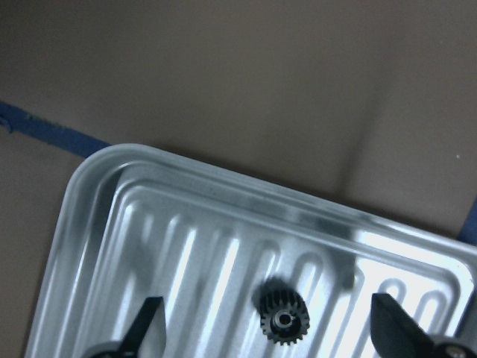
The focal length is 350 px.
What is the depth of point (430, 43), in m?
0.147
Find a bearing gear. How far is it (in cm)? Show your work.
Location: (284, 312)
Edge pixels: (261, 319), (307, 315)
Size in the image = sqrt((307 - 261)**2 + (319 - 315)**2) = 46 px
True size ~ 2.0 cm
Distance from the camera = focal length * true size / size in the image = 350 * 2.0 / 46 = 15.2 cm
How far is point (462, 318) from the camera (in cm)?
15.7
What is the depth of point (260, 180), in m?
0.147
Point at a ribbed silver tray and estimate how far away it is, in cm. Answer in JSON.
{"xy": [156, 223], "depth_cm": 15.5}
